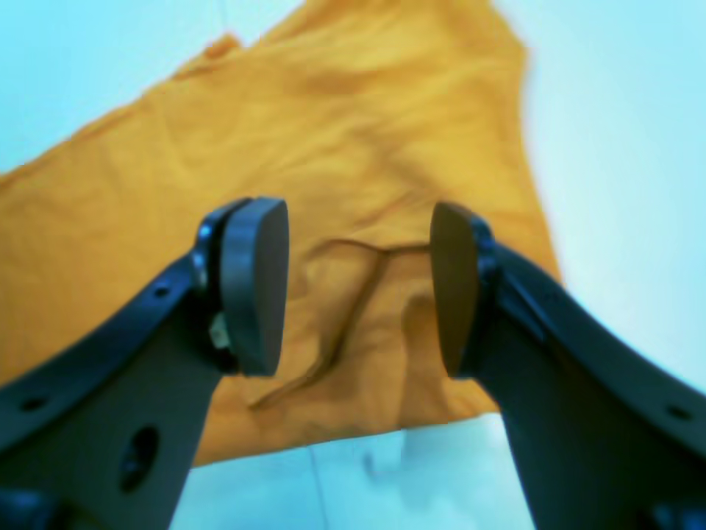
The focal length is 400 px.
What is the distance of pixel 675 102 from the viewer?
8.15 inches

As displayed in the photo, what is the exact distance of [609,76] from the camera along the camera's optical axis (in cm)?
21.8

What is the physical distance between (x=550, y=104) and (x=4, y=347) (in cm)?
47.2

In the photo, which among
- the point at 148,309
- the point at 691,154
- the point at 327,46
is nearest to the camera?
the point at 148,309

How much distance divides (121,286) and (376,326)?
0.211m

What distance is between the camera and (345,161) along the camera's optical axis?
0.871 ft

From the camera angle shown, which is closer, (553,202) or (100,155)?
(553,202)

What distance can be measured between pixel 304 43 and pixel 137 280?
0.714 feet

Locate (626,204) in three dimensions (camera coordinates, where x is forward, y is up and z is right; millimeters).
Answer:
(210, 32, 144)

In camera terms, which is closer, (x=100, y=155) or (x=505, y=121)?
(x=505, y=121)

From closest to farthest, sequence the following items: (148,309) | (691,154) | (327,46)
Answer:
(148,309) → (691,154) → (327,46)

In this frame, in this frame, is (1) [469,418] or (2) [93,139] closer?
(1) [469,418]

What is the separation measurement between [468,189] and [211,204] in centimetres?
18.3

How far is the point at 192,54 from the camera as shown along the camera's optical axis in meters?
0.321

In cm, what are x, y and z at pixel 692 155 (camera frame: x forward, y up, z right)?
(20.3, 5.6, 17.3)

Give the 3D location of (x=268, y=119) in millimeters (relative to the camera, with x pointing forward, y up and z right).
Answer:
(290, 105, -61)

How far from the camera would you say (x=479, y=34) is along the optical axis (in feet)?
0.800

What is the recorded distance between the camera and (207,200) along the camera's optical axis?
0.300 meters

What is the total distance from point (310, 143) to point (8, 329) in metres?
0.322

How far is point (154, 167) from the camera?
321 mm

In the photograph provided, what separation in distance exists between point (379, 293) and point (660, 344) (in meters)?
0.148

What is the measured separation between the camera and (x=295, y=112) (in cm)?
28.3

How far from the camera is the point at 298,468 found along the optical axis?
25.9 centimetres
